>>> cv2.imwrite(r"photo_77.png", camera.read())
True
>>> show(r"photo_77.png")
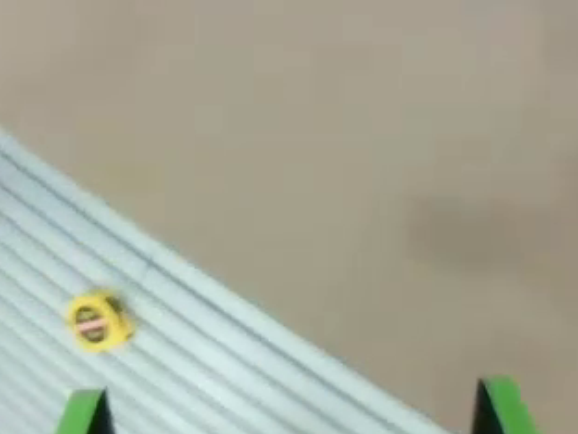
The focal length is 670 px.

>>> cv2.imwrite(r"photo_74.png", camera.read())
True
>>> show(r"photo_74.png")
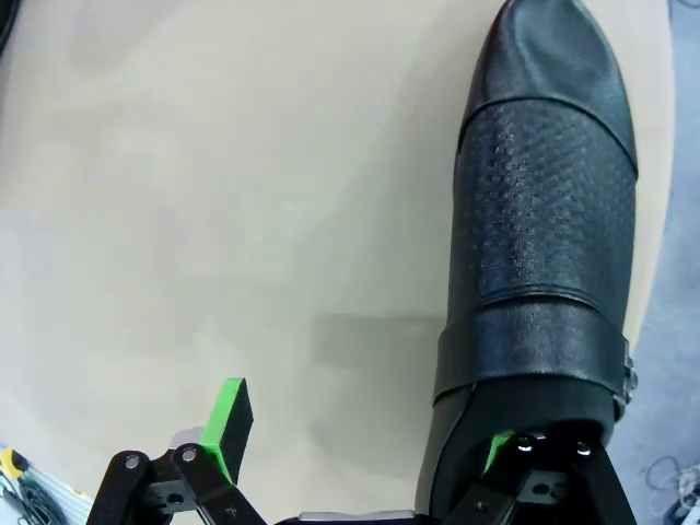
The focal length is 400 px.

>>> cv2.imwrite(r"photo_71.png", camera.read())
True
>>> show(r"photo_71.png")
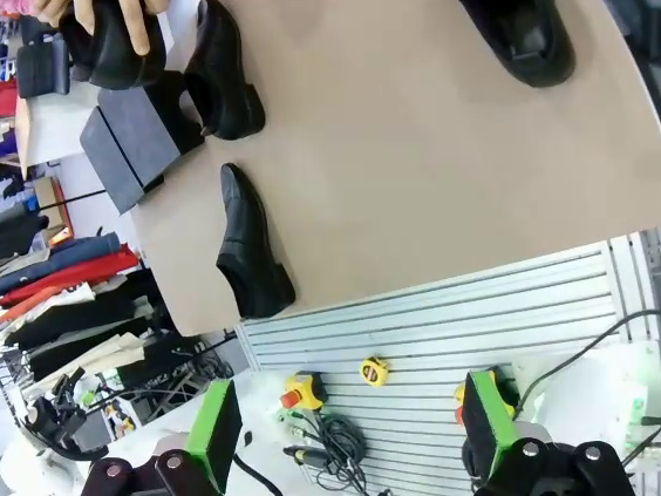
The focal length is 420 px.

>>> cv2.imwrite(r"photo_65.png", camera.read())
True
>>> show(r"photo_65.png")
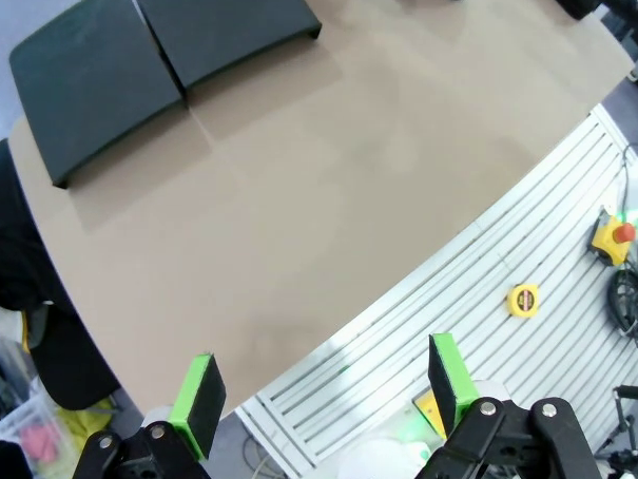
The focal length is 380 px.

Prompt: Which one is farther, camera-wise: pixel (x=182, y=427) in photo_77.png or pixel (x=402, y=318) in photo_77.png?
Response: pixel (x=182, y=427) in photo_77.png

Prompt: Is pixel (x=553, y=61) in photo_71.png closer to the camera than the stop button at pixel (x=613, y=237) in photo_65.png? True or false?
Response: true

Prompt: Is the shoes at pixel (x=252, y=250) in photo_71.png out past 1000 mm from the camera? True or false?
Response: false

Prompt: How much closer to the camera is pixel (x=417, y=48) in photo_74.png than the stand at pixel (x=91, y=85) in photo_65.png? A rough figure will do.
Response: 263 mm

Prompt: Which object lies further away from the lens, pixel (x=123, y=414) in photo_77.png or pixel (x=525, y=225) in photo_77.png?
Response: pixel (x=123, y=414) in photo_77.png

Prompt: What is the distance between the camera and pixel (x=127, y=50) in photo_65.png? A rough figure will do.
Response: 436 mm

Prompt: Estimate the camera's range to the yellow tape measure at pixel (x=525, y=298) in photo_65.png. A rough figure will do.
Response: 619 mm

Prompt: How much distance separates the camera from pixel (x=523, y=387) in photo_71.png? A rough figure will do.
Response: 613 mm

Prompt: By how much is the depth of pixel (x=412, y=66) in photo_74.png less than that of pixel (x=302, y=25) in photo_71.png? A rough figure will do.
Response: 375 mm

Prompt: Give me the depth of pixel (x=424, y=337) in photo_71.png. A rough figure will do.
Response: 743 mm

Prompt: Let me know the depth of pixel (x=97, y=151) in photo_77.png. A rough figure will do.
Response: 432 mm

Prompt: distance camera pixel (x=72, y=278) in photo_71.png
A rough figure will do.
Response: 1661 mm

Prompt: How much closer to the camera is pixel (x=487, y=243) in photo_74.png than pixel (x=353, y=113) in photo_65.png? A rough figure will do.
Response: 409 mm

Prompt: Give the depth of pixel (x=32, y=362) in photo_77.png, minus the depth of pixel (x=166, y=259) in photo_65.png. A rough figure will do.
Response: 214 mm

